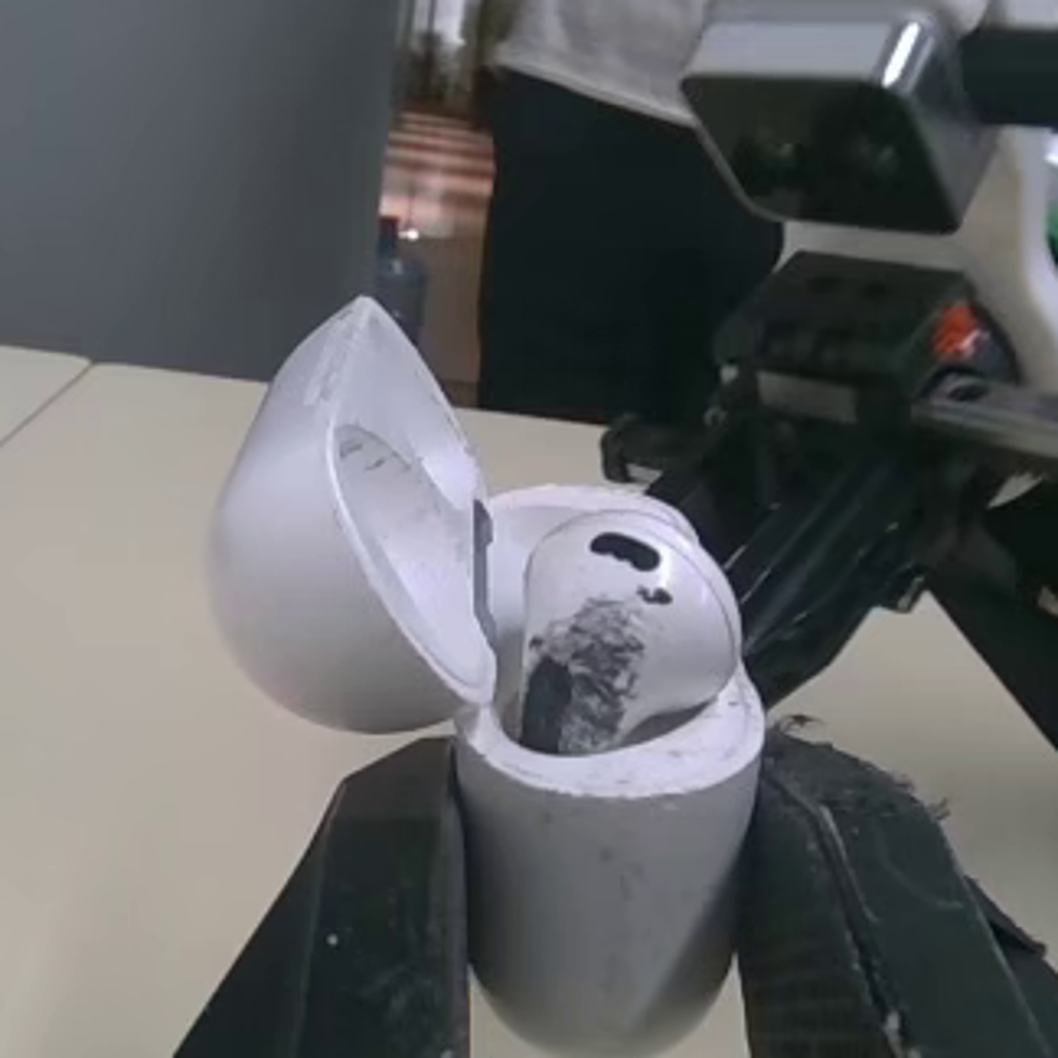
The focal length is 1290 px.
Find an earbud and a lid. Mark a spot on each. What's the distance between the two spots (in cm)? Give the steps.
Earbud: pixel (628, 602), depth ≈ 8.4 cm
Lid: pixel (351, 520), depth ≈ 8.0 cm
Gap across the image ≈ 1.8 cm
Depth gap = 8.4 - 8.0 = 0.4 cm
Distance = √(gap across the image² + depth gap²) = √(1.8² + 0.4²) = 1.8 cm
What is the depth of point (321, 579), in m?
0.080
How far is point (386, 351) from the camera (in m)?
0.092
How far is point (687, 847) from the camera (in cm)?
8.0
